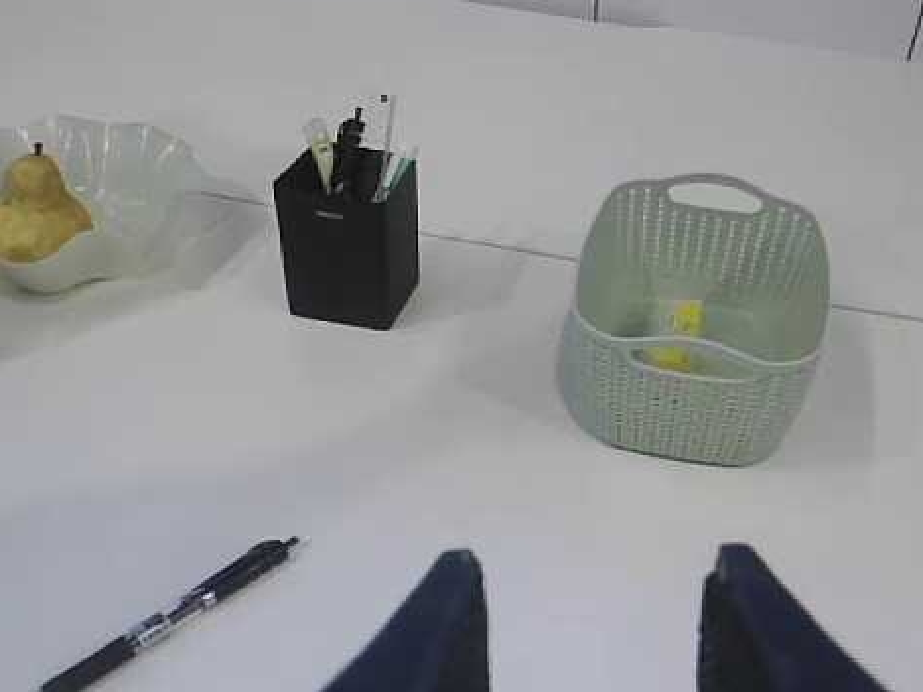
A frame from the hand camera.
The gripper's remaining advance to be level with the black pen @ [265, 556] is 32.5 centimeters.
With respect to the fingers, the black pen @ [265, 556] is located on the left.
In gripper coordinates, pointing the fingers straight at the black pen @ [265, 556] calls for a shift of 16.3 centimeters to the left and 22.3 centimeters down.
